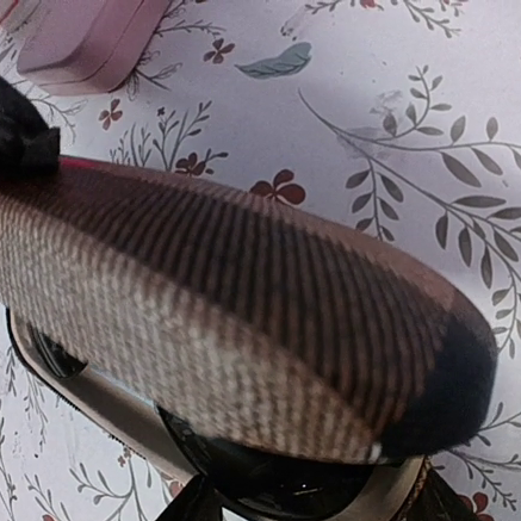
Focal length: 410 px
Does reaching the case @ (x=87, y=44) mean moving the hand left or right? Left
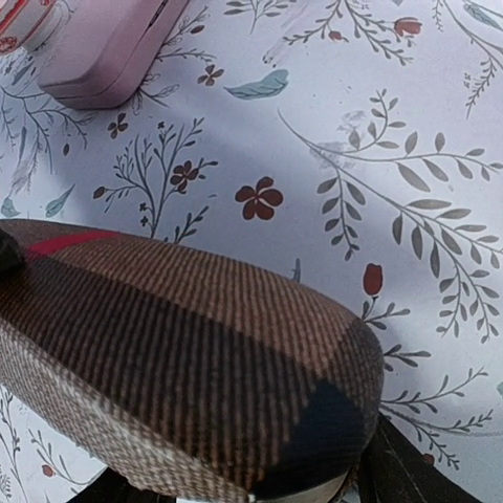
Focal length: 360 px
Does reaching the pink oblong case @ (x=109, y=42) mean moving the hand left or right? Left
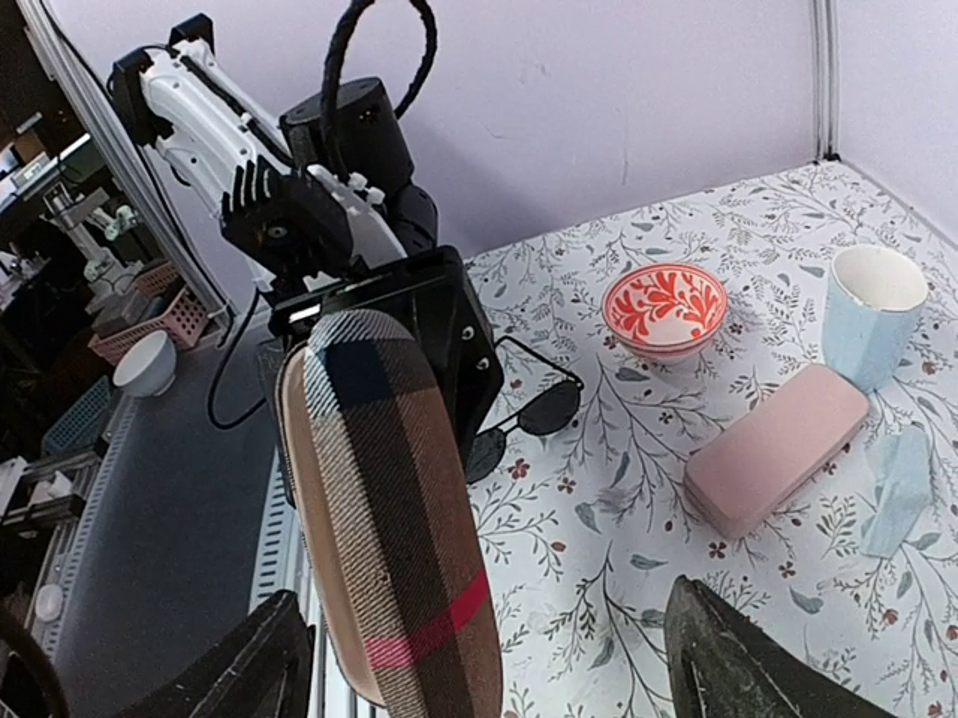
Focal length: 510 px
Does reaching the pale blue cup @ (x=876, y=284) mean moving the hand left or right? Right
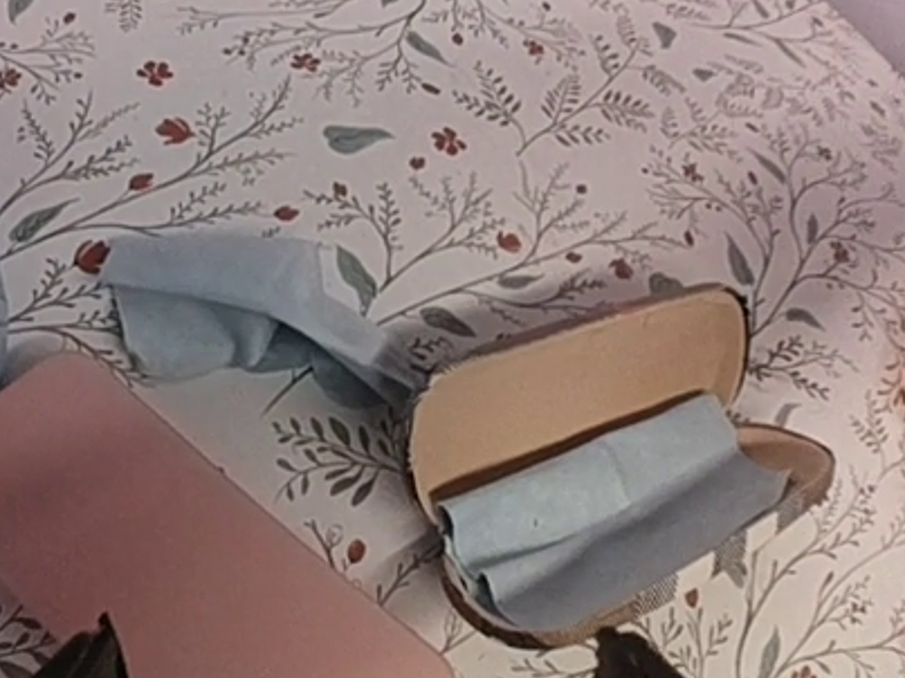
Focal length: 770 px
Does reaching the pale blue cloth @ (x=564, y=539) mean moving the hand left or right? Right
